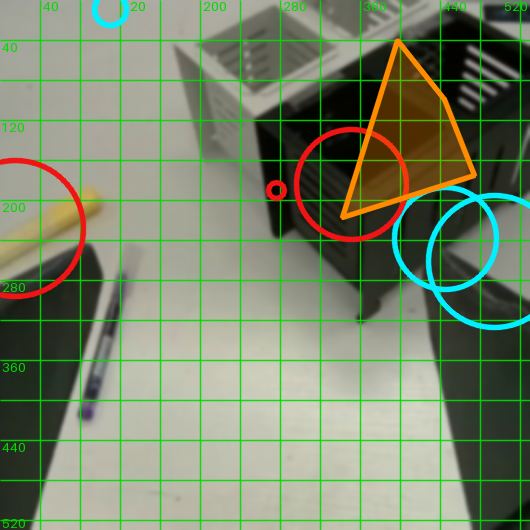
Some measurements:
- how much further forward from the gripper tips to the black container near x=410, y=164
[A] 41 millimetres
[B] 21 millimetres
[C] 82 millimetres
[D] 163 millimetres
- D
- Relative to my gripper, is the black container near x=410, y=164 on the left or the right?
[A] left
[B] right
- B
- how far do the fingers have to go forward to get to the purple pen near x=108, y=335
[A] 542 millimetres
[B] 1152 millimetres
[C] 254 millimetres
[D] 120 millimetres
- D
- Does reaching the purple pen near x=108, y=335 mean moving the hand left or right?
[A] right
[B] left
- B
